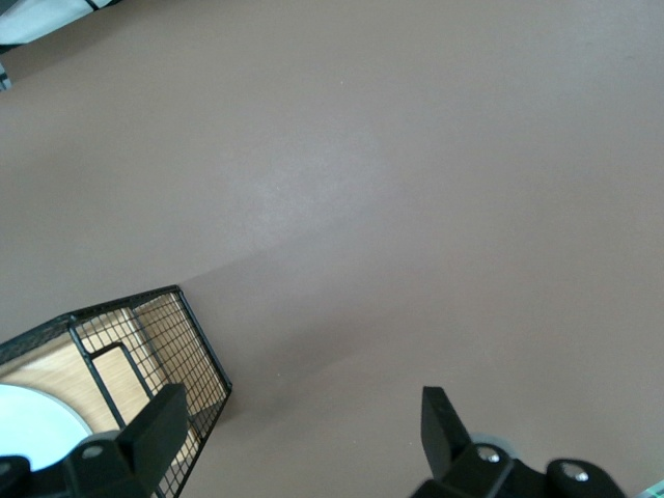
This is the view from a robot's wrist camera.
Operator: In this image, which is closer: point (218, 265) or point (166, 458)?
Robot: point (166, 458)
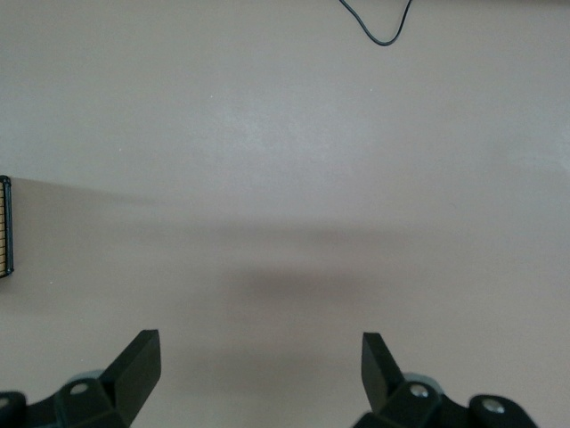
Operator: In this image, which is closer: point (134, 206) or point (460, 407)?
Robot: point (460, 407)
